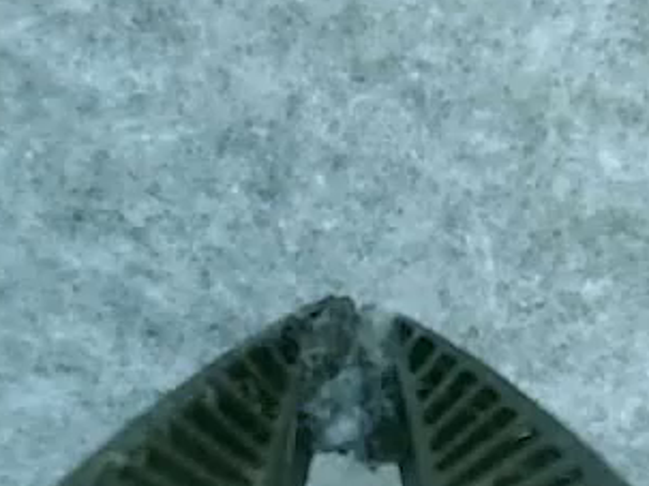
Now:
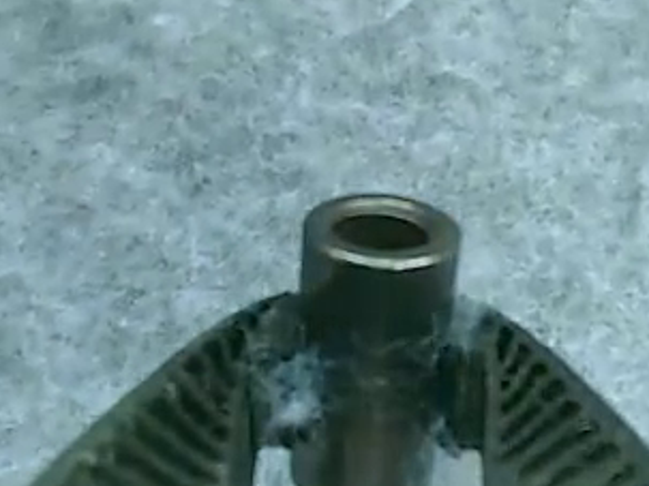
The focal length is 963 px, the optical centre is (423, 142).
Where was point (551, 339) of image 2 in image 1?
out of view
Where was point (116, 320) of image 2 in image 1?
out of view
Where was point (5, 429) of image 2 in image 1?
[138, 94]
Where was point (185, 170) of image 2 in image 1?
out of view
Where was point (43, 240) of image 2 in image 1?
out of view
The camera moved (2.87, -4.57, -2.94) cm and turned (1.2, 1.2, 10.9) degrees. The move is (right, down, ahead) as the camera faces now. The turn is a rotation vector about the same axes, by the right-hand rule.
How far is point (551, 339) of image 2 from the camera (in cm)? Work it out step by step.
In image 1: out of view, so can't triangulate
Estimated depth ≈ 17.2 cm
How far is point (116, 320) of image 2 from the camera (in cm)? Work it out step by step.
In image 1: out of view, so can't triangulate
Estimated depth ≈ 17.1 cm
